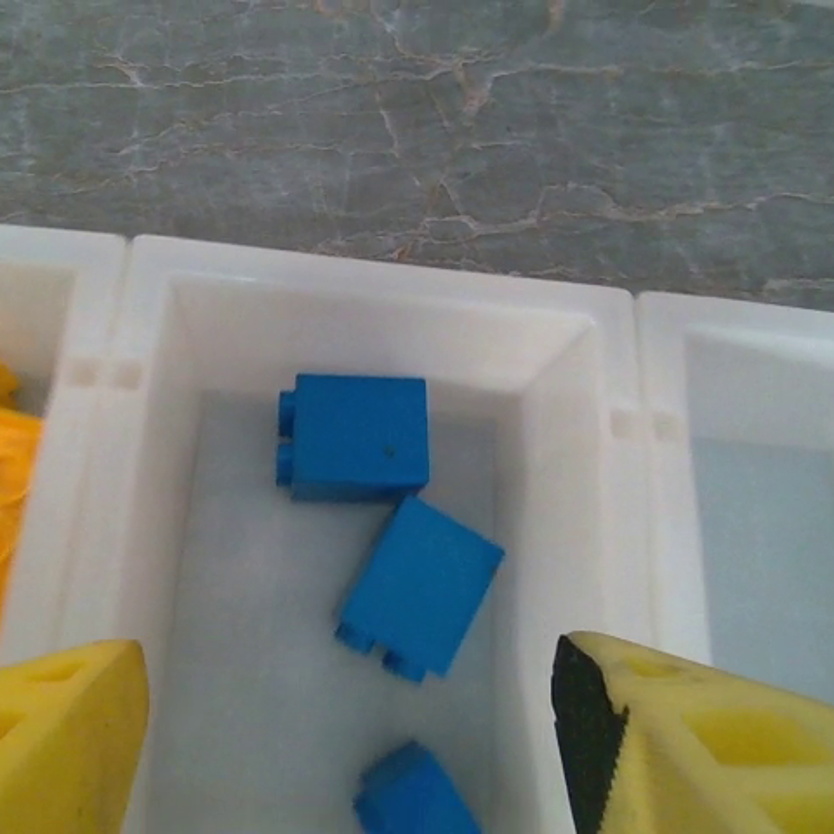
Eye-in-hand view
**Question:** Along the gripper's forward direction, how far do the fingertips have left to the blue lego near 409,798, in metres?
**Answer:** 0.039 metres

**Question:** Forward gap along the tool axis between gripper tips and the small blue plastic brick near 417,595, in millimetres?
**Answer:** 75 millimetres

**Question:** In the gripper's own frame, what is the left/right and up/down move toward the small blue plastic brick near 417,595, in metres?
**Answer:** right by 0.020 metres / down by 0.050 metres

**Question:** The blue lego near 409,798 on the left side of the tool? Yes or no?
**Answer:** no

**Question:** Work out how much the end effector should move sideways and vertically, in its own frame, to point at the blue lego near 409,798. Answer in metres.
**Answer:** right by 0.017 metres / down by 0.083 metres

